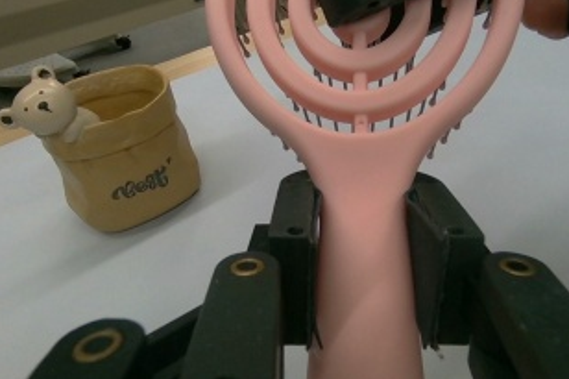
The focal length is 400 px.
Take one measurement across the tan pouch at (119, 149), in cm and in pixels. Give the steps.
True size ≈ 10.0 cm
Edges: (91, 73), (146, 221)
Size in pixels = sqrt((146 - 91)^2 + (221 - 73)^2) = 158 px
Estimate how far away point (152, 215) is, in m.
0.255
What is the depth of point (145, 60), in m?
1.871
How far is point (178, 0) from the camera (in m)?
1.385
